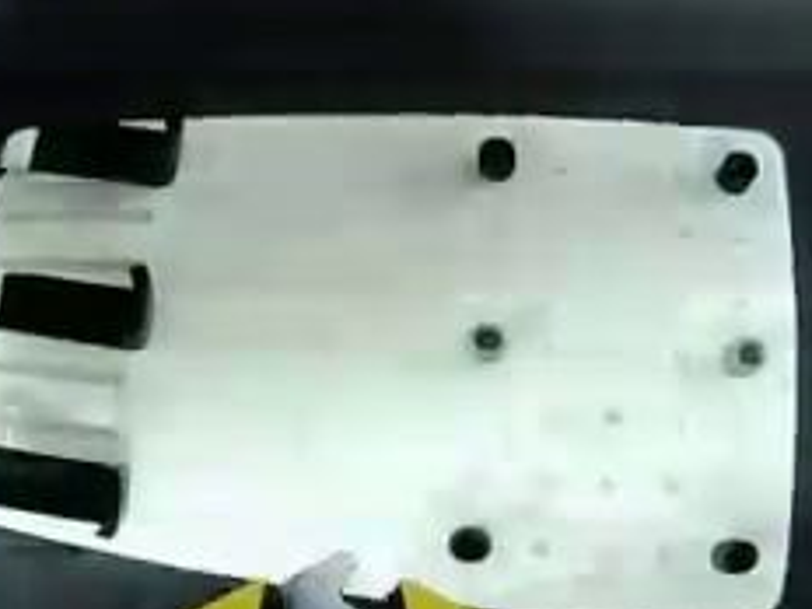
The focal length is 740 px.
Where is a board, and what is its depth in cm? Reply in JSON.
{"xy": [330, 351], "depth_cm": 23.3}
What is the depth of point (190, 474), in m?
0.23
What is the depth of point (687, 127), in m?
0.23
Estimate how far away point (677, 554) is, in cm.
20.0
